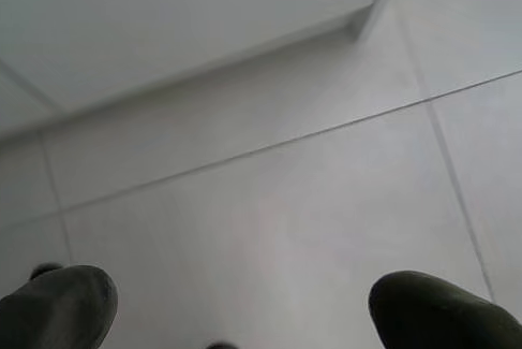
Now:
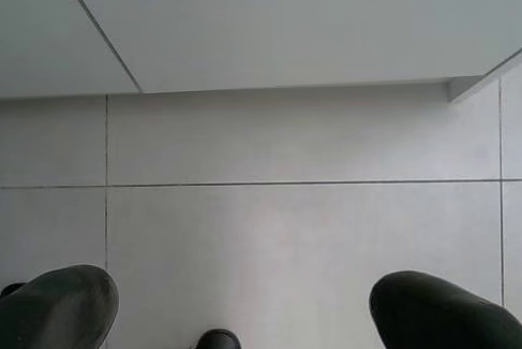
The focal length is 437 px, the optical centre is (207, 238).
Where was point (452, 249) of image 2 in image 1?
[402, 178]
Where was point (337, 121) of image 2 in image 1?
[256, 90]
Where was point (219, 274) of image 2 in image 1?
[185, 265]
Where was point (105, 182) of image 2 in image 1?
[58, 208]
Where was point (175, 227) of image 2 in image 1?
[133, 232]
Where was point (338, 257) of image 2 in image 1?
[293, 216]
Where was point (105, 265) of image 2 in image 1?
hidden
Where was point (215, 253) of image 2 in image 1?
[177, 246]
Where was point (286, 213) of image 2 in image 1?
[233, 189]
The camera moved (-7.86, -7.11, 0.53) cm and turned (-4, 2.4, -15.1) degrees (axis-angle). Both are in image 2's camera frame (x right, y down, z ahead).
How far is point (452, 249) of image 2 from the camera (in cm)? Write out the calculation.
Same point in image 1: (402, 178)
Lens distortion: small
With the camera's turn undone = (402, 178) rotated by (4, -2.4, 15.1) degrees = (395, 199)
Disparity in x = 395 - 452 = -57 px
Pixels from centre = 395 - 207 = 188 px
Depth = (focal length * move right - pixels from centre * move ahead) / disparity = (437 * (-7.86) - 188 * 0.53) / (-57) = (-3434.82 - 99.64) / (-57) = -3534.46 / (-57) = 62.0 cm
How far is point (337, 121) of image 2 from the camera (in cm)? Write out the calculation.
Same point in image 1: (256, 90)
Lens distortion: small
With the camera's turn undone = (256, 90) rotated by (4, -2.4, 15.1) degrees = (280, 72)
Disparity in x = 280 - 337 = -57 px
Pixels from centre = 280 - 207 = 73 px
Depth = (focal length * move right - pixels from centre * move ahead) / disparity = (437 * (-7.86) - 73 * 0.53) / (-57) = (-3434.82 - 38.69) / (-57) = -3473.51 / (-57) = 60.9 cm
